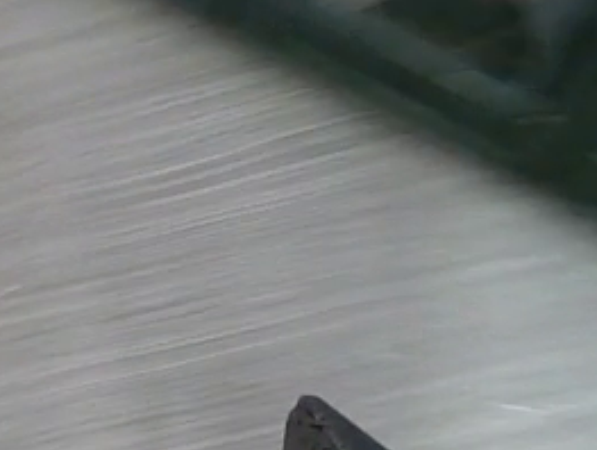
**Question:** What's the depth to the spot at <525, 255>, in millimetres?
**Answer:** approximately 338 millimetres

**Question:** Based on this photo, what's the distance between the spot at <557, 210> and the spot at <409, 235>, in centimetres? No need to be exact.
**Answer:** approximately 5 centimetres

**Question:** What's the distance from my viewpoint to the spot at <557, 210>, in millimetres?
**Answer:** approximately 342 millimetres

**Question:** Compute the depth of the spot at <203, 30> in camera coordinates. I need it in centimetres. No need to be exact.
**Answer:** approximately 35 centimetres

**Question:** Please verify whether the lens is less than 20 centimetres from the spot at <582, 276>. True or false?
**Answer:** false

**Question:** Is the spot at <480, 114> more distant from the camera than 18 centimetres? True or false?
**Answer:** true

